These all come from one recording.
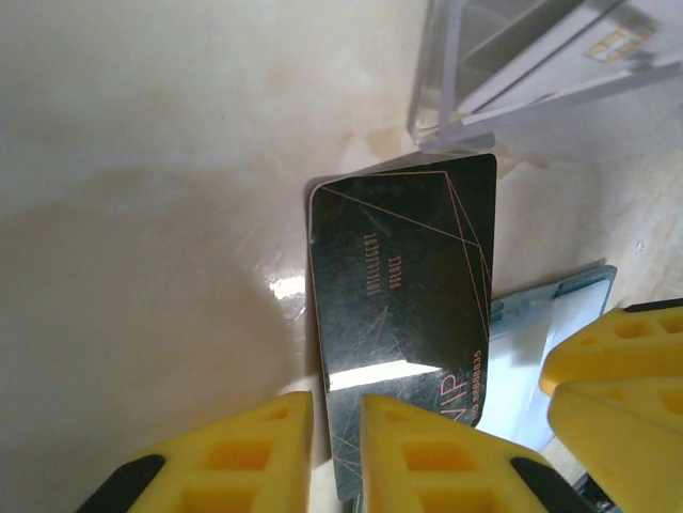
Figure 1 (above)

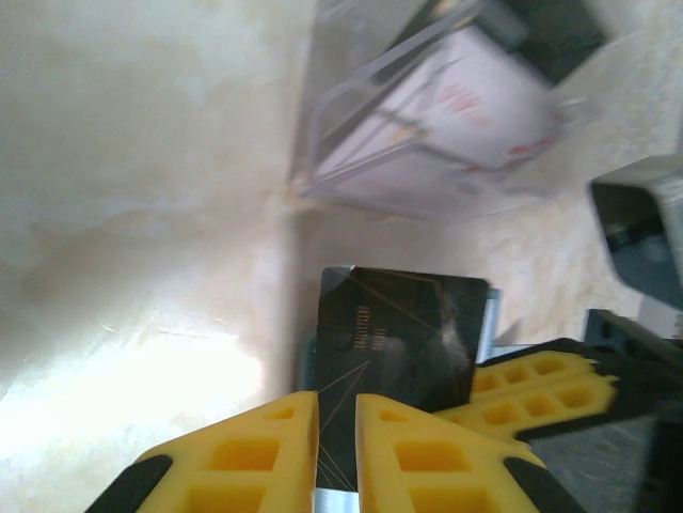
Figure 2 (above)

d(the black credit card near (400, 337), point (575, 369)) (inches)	2.4
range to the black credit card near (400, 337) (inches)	5.3
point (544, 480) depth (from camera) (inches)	2.3
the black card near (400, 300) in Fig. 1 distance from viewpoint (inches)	4.1
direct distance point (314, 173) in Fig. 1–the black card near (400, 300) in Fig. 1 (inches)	1.6
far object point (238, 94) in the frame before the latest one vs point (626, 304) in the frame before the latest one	point (626, 304) in the frame before the latest one
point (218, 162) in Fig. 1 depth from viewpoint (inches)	2.8
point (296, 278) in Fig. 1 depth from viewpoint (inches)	3.5
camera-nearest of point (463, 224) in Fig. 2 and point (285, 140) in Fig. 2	point (285, 140) in Fig. 2
